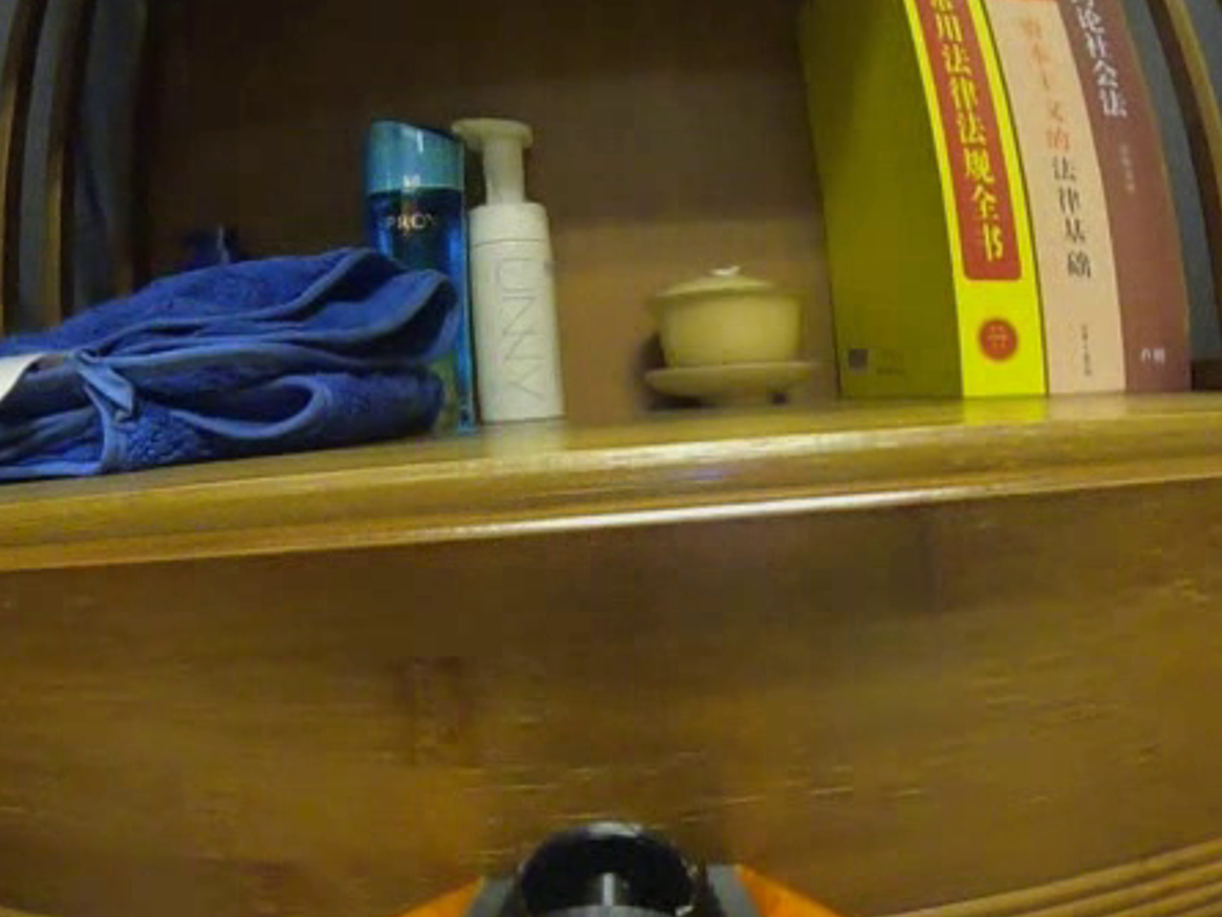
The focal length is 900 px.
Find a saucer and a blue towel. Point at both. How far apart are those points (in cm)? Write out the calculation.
Saucer: pixel (693, 382), depth ≈ 44.4 cm
Blue towel: pixel (267, 355), depth ≈ 25.2 cm
Offset across the image ≈ 14.6 cm
Depth offset = 44.4 - 25.2 = 19.2 cm
Straight-line distance = √(offset across the image² + depth offset²) = √(14.6² + 19.2²) = 24.1 cm
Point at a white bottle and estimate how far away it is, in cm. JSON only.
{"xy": [512, 237], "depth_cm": 45.1}
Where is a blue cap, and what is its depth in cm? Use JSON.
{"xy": [413, 155], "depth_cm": 41.2}
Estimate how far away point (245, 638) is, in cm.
14.7
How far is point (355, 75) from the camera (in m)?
0.476
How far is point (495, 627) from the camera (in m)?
0.147
